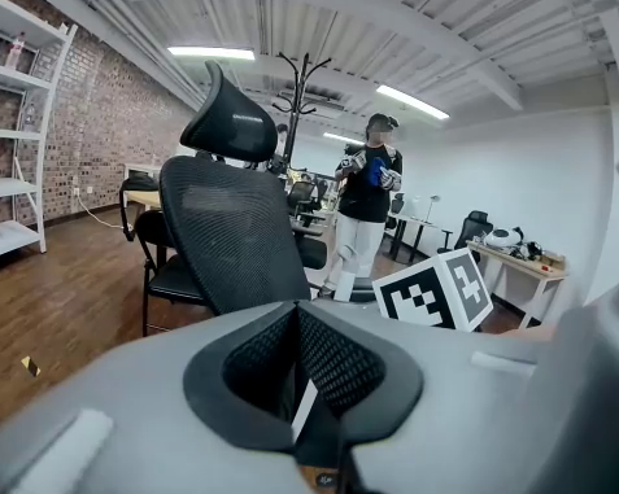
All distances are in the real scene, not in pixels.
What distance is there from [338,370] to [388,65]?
3487mm

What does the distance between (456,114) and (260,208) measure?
444.9cm

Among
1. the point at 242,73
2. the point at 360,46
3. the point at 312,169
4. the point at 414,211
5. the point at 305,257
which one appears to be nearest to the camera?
the point at 305,257

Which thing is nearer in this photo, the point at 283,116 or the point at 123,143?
the point at 123,143

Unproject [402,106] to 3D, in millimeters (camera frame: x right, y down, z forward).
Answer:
(1734, -2398, 2768)

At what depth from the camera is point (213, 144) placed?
31.1cm

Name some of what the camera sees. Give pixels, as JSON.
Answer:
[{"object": "shaft", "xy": [303, 410]}]

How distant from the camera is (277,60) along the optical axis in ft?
7.33

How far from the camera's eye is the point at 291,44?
187.7cm

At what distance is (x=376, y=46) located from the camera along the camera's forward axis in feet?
5.43

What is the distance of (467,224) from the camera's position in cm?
263.5

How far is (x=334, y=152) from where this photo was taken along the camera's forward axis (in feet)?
15.37

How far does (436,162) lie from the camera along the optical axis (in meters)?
3.45

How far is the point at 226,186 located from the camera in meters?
0.31

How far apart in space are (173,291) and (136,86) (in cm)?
342.2

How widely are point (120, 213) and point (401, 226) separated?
14.875ft

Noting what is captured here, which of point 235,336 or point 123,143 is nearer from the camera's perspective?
point 235,336

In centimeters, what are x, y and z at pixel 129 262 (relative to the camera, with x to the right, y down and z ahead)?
(-157.4, 20.9, 134.8)
